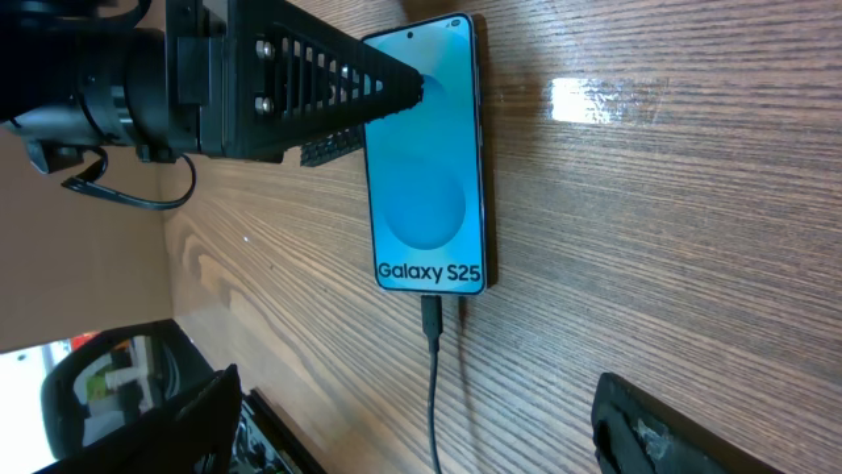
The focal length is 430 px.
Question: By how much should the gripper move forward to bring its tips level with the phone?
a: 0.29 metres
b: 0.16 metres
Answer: b

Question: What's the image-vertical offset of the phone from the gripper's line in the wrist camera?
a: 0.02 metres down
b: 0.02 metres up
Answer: b

